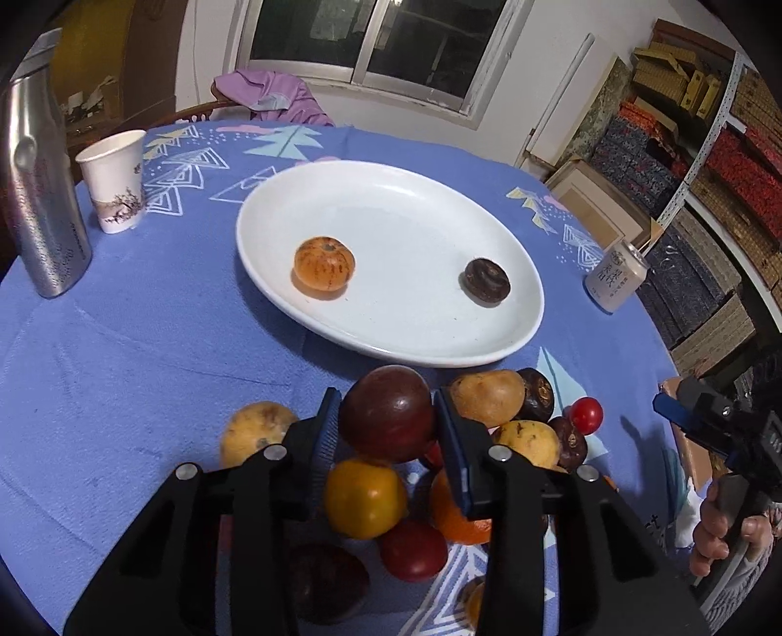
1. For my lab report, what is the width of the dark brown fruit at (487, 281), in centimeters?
4 cm
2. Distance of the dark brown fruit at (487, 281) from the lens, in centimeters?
23 cm
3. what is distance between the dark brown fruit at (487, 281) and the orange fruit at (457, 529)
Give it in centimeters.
18 cm
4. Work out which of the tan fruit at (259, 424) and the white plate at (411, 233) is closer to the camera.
The tan fruit
